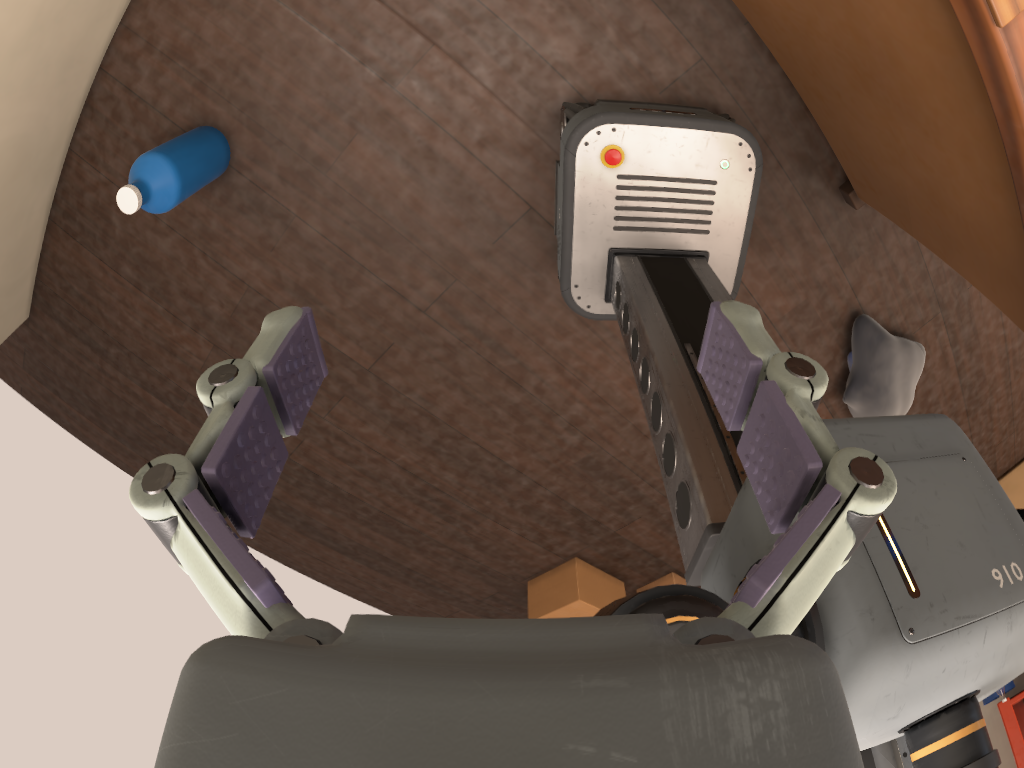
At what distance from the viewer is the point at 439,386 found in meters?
1.591

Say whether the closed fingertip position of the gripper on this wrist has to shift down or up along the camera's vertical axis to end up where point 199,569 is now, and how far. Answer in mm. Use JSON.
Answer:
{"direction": "down", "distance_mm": 46}

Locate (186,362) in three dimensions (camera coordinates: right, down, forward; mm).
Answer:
(-1097, -72, 1528)

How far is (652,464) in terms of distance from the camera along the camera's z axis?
181.5cm

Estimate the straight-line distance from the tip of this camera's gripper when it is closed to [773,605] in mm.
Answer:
94

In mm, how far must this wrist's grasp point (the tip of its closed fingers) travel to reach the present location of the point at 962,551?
356

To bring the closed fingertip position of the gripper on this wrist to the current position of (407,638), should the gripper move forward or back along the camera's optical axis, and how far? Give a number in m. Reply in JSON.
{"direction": "back", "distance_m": 0.086}

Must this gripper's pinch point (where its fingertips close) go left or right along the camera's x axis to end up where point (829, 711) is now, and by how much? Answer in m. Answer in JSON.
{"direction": "right", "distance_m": 0.032}

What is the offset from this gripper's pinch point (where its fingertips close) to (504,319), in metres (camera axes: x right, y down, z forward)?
(-0.021, -0.165, 1.302)

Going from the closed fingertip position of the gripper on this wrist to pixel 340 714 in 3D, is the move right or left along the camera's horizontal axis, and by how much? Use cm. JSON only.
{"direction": "left", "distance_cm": 1.6}

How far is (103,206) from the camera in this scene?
3.815 feet

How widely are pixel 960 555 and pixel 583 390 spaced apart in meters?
1.355

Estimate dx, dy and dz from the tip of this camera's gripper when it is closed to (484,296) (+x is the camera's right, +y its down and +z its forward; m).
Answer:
(-0.074, -0.222, 1.257)

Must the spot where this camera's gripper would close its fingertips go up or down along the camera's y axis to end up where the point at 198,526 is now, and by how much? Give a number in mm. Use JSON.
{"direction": "down", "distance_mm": 38}

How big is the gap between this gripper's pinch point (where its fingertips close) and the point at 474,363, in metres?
1.402

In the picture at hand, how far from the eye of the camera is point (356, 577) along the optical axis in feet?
7.655

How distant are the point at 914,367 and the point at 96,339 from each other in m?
2.861

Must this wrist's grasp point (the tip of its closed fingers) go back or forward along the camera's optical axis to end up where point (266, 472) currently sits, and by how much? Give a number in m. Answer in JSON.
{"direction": "back", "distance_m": 0.032}

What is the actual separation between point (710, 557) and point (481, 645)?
42.2cm

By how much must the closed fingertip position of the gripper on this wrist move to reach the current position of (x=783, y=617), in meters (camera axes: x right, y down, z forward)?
(0.042, 0.050, -0.072)
